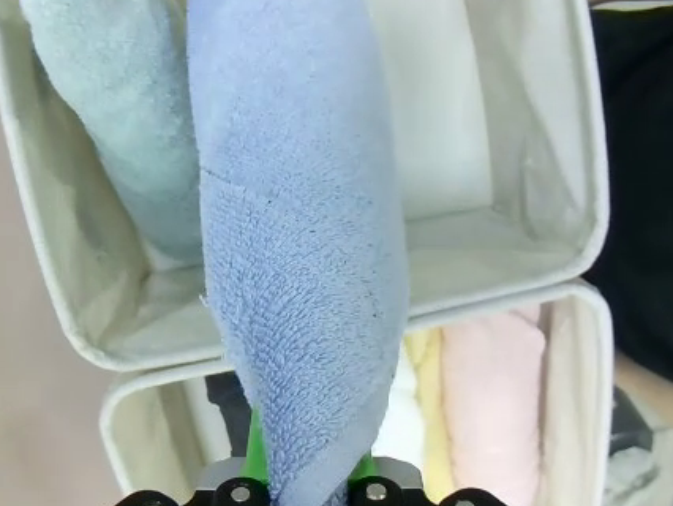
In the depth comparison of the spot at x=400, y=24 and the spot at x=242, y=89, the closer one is the spot at x=242, y=89.
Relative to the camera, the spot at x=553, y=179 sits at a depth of 31 centimetres.
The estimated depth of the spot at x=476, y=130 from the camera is 39 centimetres.
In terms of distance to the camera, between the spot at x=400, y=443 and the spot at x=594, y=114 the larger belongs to the spot at x=400, y=443.
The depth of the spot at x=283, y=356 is 12 centimetres.
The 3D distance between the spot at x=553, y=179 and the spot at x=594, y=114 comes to 5 centimetres.
